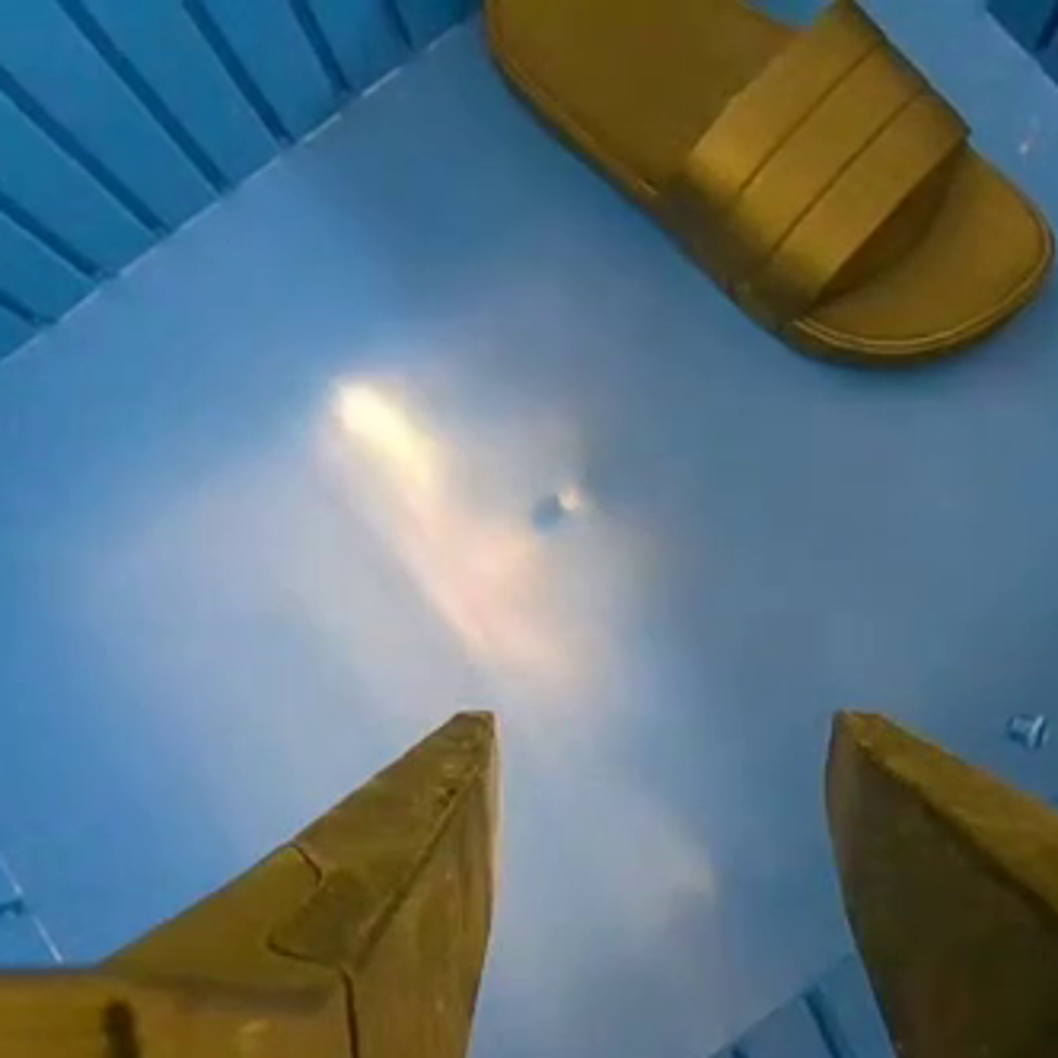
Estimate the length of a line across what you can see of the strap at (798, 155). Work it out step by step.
Actual span ≈ 6.3 cm
Endpoints: (737, 94), (875, 231)
Span in pixels = √((875 − 737)² + (231 − 94)²) = 194 px
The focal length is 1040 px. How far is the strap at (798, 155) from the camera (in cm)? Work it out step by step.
Distance from the camera = focal length × actual span / span in pixels = 1040 × 6.3 / 194 = 33.8 cm
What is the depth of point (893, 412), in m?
0.364
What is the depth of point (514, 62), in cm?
38.6
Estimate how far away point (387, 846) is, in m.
0.074
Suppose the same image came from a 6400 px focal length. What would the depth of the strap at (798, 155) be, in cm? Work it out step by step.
Distance from the camera = focal length × actual span / span in pixels = 6400 × 6.3 / 194 = 207.8 cm
